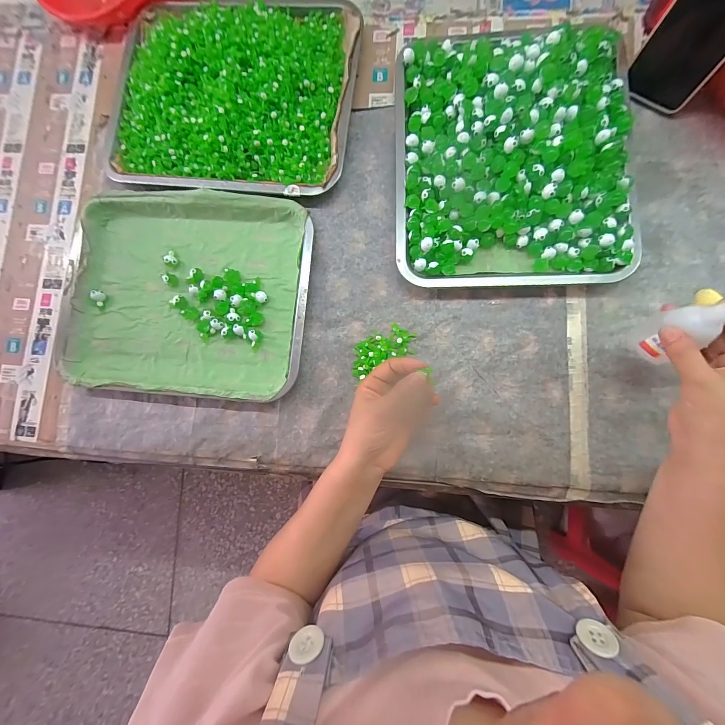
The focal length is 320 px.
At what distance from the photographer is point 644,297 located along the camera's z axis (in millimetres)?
358

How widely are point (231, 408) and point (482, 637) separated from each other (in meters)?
0.32

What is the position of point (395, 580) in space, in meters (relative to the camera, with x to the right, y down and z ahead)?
(0.027, 0.177, 0.256)

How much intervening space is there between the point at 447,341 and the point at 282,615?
0.30m

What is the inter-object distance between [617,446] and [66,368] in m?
0.64

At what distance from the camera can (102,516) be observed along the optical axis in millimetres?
1166

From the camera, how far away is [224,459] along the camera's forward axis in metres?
0.38

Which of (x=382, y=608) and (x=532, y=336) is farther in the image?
(x=532, y=336)

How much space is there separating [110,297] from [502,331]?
48.6 cm

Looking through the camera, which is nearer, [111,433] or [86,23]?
[111,433]

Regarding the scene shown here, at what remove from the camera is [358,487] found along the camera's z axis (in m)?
0.30

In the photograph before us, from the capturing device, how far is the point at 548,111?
0.34m

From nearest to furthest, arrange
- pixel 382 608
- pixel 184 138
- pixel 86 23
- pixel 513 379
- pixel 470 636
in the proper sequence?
pixel 470 636 → pixel 382 608 → pixel 513 379 → pixel 184 138 → pixel 86 23

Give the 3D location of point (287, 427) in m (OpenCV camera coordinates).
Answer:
(-0.088, 0.077, 0.377)

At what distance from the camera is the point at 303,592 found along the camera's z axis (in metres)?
0.32

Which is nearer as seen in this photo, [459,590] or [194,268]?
[459,590]

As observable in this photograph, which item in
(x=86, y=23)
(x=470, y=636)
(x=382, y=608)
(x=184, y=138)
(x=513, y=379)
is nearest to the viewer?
(x=470, y=636)

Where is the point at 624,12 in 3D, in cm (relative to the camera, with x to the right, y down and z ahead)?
(31.7, -42.2, 39.1)

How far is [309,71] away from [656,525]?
60.6cm

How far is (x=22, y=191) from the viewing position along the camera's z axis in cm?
44.5

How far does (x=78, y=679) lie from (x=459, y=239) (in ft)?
5.89

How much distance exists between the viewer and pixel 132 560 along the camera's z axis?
44.48 inches

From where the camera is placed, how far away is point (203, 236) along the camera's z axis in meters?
0.41
